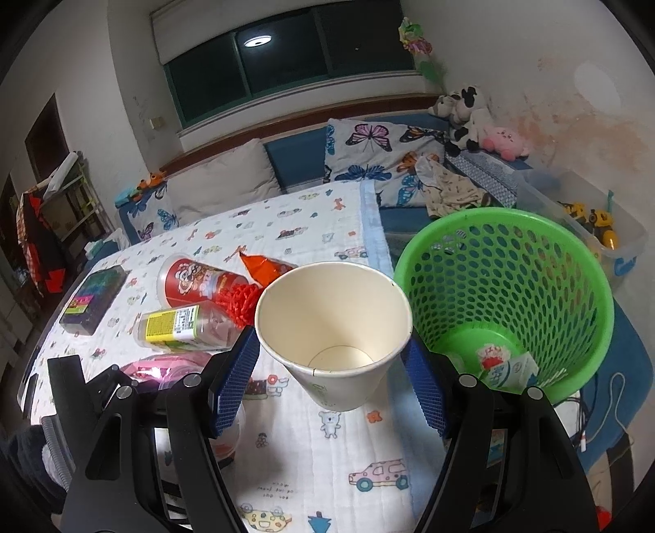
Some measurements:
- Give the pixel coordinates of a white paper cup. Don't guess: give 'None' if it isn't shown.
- (334, 332)
